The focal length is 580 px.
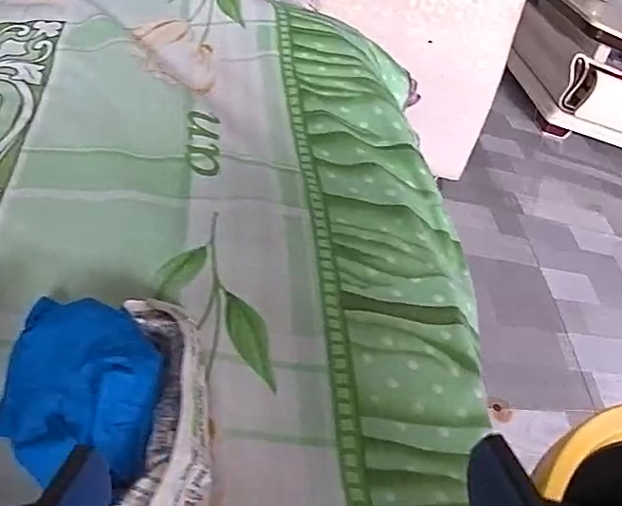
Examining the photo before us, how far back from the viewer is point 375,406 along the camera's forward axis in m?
0.290

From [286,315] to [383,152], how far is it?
19.7 cm

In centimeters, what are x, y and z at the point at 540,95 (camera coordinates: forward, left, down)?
(191.5, -81.7, -56.9)

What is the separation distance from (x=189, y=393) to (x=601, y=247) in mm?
1480

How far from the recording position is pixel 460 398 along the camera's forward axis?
1.044 ft

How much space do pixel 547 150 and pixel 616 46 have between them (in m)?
0.444

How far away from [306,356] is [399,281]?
9.5 cm

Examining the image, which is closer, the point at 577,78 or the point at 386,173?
the point at 386,173

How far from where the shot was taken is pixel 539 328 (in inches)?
45.14

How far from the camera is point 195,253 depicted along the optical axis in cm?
34.2

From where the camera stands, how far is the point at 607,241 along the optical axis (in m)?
1.478

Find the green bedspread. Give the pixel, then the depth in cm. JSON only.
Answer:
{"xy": [60, 148], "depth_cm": 39.5}

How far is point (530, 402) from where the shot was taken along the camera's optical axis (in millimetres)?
993

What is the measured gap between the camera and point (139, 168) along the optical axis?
391 millimetres

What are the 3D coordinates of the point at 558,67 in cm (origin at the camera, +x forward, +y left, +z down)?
(181.3, -85.2, -64.7)

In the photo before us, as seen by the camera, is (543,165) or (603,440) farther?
(543,165)

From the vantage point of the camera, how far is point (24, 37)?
0.473 m

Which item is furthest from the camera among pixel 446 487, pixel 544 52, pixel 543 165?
pixel 544 52
